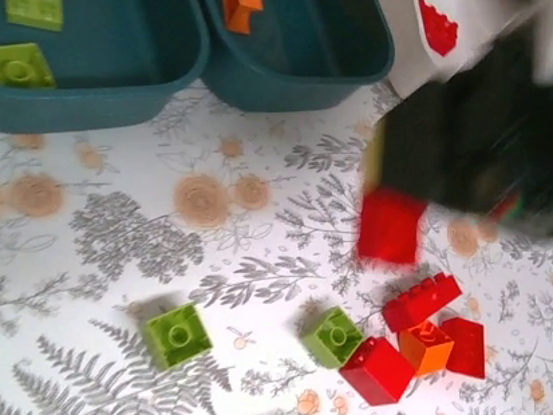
Which way along the image's horizontal axis does the light green lego at (27, 11) need to go to meet the orange brick at (425, 346)? Reply with left or right.
Right
Is the green brick at (332, 339) less broad than 20 millimetres?
No
Seen in the photo, is the green brick at (332, 339) positioned left or right of the light green lego at (27, 11)?
Right
Picture-wise, does getting the green brick at (332, 339) to the light green lego at (27, 11) require moving it down or up?
Up
which way does the orange brick at (425, 346) move in the image to get to the light green lego at (27, 11), up or down?
Up
